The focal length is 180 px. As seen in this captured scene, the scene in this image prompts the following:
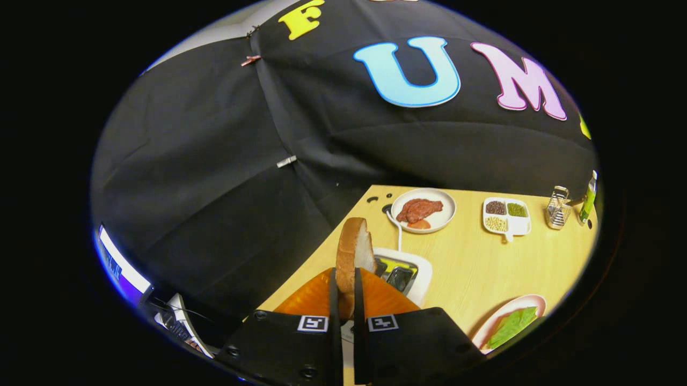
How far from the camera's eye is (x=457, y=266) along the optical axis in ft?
1.061

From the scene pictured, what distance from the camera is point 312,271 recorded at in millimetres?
451

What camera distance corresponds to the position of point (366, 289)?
0.104 meters

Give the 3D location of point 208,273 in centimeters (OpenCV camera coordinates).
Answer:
(-59.5, 35.7, 50.2)

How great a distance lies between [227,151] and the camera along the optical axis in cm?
57.6

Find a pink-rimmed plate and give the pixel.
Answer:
(528, 301)

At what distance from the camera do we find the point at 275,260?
2.584ft

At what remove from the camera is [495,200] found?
42.5cm

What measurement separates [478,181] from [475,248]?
34.1 centimetres

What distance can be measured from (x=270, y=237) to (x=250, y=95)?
2.635 ft

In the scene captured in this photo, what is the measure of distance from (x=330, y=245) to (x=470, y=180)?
22.81 inches

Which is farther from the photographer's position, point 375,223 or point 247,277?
point 247,277

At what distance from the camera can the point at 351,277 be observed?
0.380 ft

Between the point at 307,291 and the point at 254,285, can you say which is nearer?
the point at 307,291

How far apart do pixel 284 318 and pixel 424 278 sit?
196 millimetres

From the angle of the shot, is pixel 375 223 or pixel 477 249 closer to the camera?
pixel 477 249

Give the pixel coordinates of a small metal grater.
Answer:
(558, 208)

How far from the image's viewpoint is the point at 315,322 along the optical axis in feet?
0.205

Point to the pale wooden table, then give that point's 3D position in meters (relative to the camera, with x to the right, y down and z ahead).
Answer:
(472, 262), at (0.291, 0.170, 0.312)

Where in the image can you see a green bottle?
(588,201)

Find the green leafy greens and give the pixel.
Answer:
[512, 326]

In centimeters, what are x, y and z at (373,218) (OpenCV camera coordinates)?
(8.3, 7.1, 58.6)

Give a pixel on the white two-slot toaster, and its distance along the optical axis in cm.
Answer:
[403, 271], 21.9 cm
